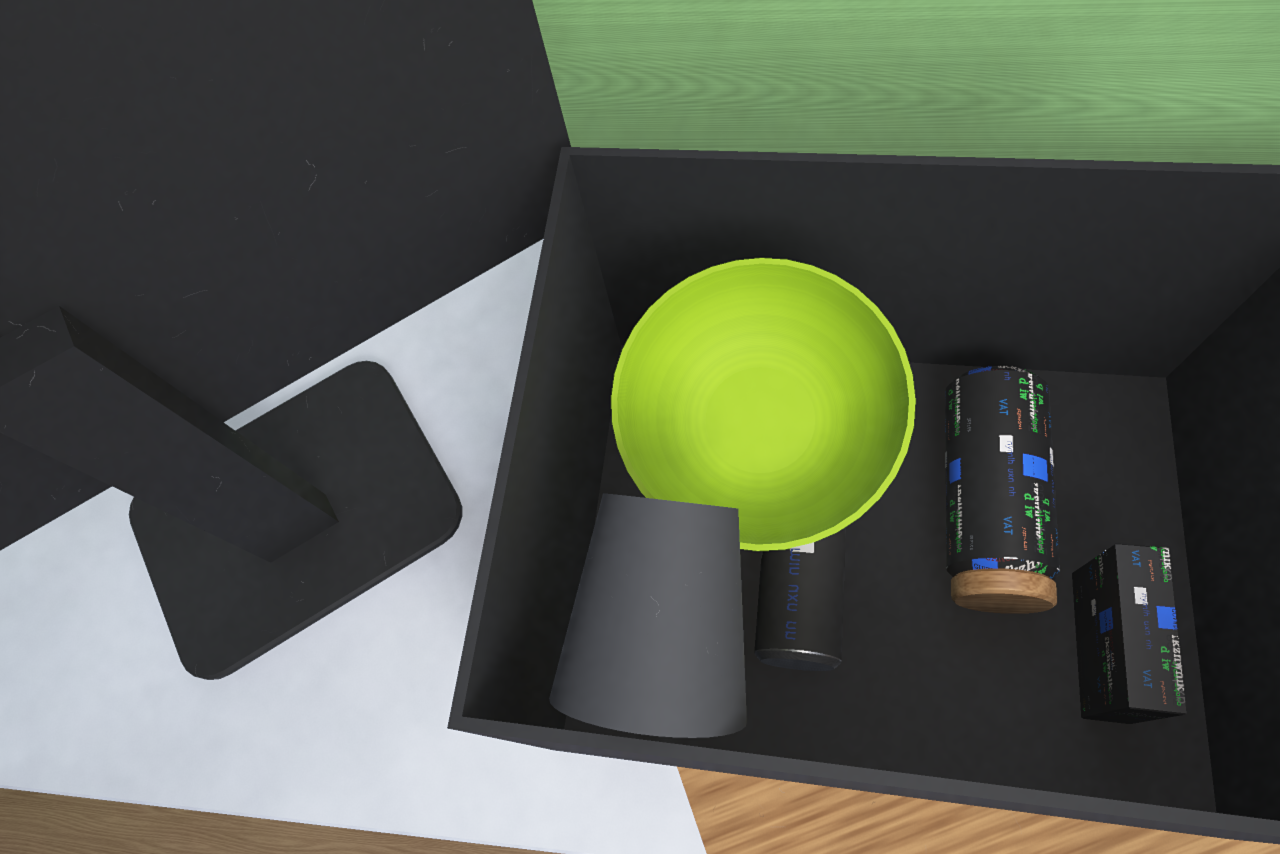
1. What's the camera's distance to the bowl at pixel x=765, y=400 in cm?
47.3
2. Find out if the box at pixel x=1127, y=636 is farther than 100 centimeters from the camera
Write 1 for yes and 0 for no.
0
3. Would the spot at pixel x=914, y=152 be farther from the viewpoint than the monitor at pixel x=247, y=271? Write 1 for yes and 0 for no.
1
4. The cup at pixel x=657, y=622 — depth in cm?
34.7
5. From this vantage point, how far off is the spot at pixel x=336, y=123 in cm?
39.1
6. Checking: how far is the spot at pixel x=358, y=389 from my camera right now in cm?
66.5
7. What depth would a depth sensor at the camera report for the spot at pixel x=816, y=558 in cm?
53.0
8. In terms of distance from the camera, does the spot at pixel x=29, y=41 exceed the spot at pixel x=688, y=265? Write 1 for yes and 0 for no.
0
